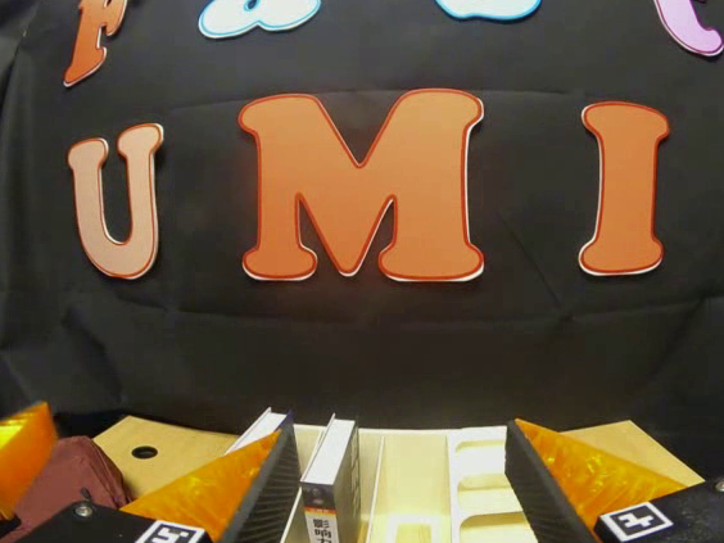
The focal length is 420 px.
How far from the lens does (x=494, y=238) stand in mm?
548

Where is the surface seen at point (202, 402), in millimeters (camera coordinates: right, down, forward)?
(-311, 290, 729)

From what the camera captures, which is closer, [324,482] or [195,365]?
[324,482]

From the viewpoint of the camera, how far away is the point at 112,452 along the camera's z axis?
0.625m

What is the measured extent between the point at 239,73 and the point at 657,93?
2.194 ft

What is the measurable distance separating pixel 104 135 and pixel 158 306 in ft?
1.202

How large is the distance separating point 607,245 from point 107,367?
95.8 cm

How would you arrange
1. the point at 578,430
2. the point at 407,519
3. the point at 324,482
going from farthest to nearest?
the point at 578,430, the point at 407,519, the point at 324,482

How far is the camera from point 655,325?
1.841 ft

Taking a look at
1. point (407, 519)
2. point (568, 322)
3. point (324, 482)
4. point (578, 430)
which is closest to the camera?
point (324, 482)

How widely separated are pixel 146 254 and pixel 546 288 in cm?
64.5

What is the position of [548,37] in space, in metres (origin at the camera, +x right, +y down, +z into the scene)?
(0.281, -0.401, 0.490)

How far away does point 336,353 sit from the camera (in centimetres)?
64.8

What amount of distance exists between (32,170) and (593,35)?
1117mm

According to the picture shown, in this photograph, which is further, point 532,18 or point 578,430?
point 578,430

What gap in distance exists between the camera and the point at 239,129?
570 mm

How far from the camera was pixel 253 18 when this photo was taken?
0.560 meters

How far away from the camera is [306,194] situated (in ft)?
1.867

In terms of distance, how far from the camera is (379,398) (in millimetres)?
672

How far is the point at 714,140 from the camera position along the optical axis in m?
0.467

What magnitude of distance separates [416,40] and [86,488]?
2.849 feet

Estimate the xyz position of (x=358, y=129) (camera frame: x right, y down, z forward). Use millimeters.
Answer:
(-6, -222, 540)

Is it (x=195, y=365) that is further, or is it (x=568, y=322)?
(x=195, y=365)
